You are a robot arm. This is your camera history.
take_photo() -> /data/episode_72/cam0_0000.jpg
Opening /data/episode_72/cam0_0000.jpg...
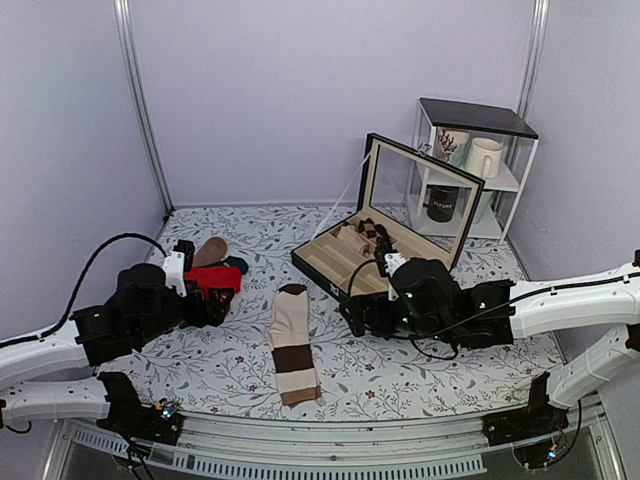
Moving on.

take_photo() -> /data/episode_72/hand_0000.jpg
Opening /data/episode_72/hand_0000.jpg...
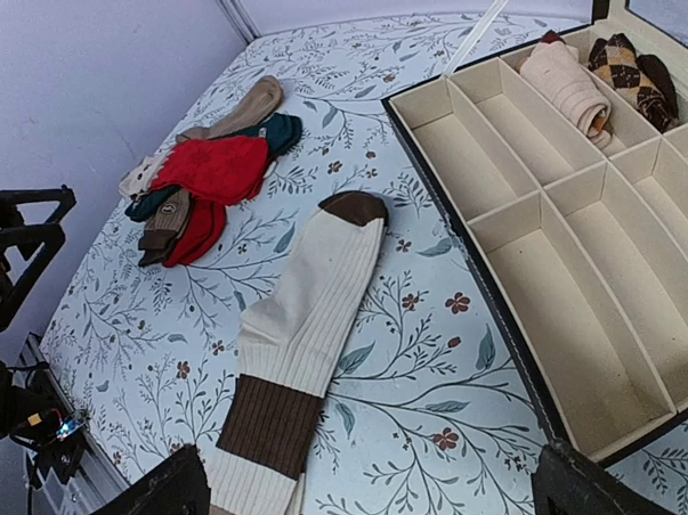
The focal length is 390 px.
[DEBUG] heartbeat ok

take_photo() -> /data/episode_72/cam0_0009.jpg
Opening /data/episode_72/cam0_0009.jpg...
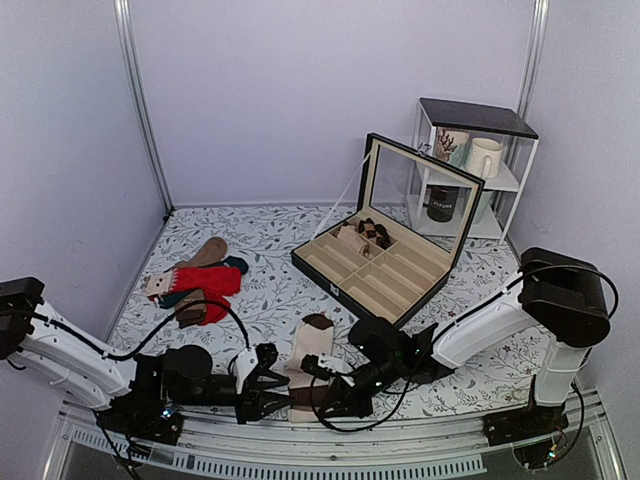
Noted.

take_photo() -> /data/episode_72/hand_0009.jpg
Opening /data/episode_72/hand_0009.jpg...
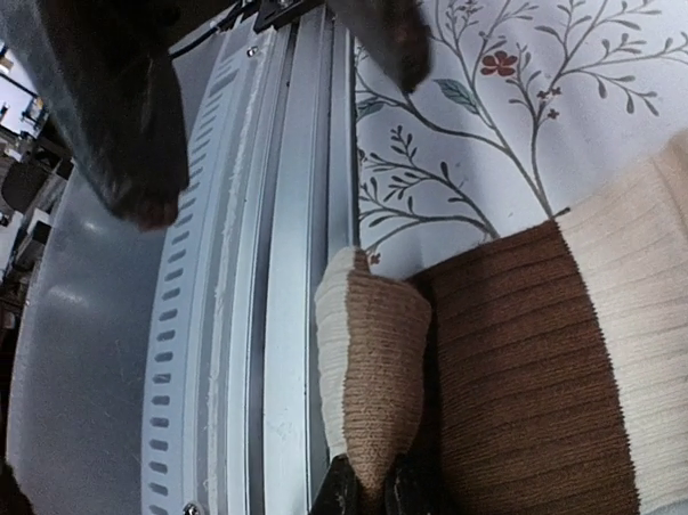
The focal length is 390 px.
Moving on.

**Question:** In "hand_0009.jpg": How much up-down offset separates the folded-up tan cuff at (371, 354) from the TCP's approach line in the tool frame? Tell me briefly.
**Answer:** Target offset 3.2 cm up.

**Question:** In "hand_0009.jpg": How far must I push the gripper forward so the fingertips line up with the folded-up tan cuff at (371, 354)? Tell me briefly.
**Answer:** Roughly 1.0 cm ahead of the tips.

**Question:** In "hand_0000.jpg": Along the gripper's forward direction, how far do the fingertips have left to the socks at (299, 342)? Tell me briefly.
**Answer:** 17.6 cm along the approach axis.

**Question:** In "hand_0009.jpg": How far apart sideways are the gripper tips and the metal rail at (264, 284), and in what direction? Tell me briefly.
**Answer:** Probably 4.3 cm to the left.

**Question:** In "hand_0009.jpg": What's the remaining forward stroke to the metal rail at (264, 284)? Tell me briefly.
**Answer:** Looks like 7.6 cm.

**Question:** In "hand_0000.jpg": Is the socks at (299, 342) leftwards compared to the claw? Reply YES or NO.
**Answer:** YES.

